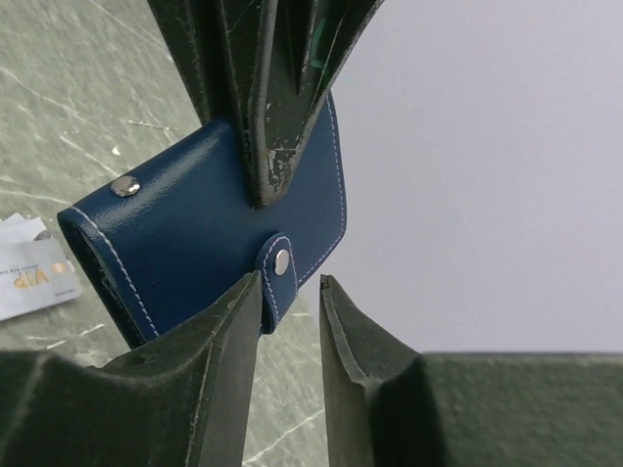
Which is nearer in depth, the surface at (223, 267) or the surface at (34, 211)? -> the surface at (223, 267)
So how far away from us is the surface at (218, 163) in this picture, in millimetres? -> 127 mm
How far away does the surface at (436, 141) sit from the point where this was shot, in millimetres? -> 624 mm
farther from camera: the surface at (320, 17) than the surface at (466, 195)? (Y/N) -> N
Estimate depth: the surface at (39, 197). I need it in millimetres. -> 374 mm
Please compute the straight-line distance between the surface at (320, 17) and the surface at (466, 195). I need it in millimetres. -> 530 mm
